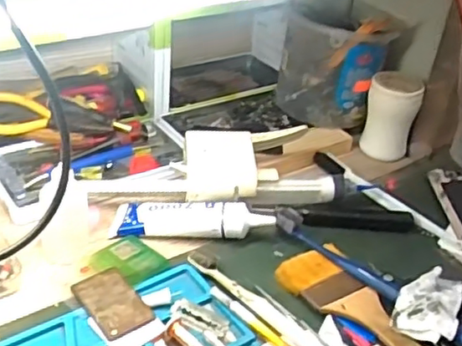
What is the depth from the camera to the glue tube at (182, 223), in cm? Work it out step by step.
Edges: (113, 220), (276, 220)
True size parallel to the image plane ≈ 13.9 cm
Size in pixels = 276 - 113 = 163 px
Focal length ≈ 620 px
Depth = focal length * true size / size in pixels = 620 * 13.9 / 163 = 52.9 cm
